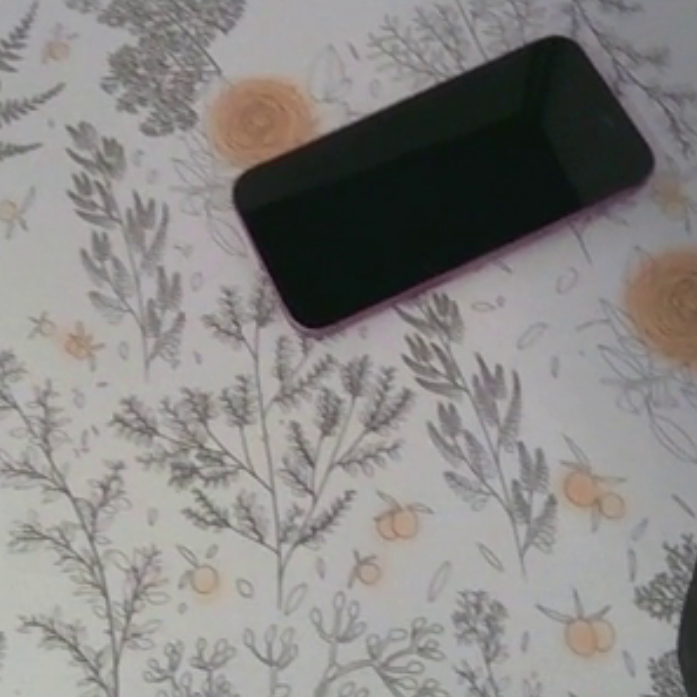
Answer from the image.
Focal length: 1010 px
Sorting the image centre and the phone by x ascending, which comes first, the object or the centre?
the centre
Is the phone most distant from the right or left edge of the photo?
left
